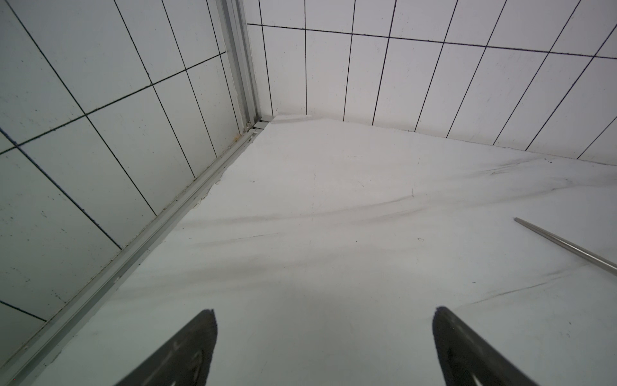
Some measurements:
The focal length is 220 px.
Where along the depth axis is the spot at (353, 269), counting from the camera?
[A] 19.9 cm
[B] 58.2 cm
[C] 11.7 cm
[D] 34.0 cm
A
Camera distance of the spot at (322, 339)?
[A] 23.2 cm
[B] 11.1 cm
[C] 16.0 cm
C
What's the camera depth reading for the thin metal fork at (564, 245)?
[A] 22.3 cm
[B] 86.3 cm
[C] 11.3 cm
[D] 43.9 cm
A
